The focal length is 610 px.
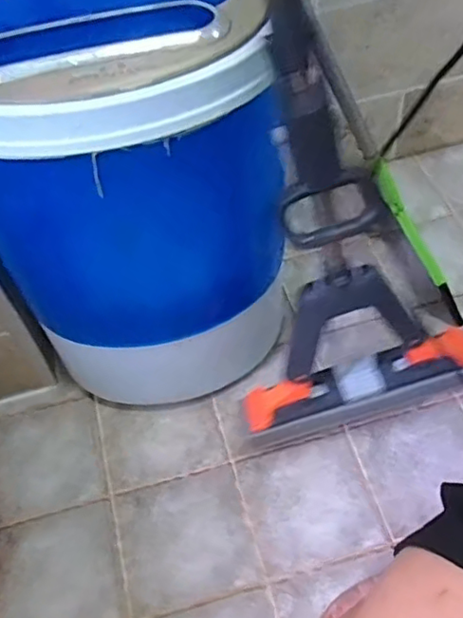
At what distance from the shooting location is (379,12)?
84.4cm

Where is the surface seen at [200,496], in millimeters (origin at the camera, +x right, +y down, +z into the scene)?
(-36, 225, 712)

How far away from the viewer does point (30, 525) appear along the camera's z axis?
698 millimetres

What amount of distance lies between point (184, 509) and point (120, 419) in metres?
0.15

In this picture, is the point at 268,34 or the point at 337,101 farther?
the point at 337,101

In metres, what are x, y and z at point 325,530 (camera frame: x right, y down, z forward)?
(0.108, 0.252, 0.676)

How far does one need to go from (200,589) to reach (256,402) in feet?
0.69

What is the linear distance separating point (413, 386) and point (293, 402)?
13.5 cm

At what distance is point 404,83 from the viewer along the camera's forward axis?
93.3 cm

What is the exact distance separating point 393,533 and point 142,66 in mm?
537

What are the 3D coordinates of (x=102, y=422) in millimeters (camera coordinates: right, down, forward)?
(-164, 148, 776)

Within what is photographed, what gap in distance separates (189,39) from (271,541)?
512 mm

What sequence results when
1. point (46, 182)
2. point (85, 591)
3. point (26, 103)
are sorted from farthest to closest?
1. point (85, 591)
2. point (46, 182)
3. point (26, 103)

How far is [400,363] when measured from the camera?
27.24 inches

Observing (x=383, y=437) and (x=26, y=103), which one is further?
(x=383, y=437)

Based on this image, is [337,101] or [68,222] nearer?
[68,222]

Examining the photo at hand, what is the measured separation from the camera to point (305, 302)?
0.59m

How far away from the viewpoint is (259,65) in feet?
1.48

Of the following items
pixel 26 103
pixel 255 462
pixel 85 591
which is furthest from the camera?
pixel 255 462

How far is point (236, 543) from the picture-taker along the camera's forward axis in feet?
2.21

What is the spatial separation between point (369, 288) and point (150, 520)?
366mm

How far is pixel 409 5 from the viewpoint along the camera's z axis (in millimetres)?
834

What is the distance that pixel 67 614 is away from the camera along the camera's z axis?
24.97 inches
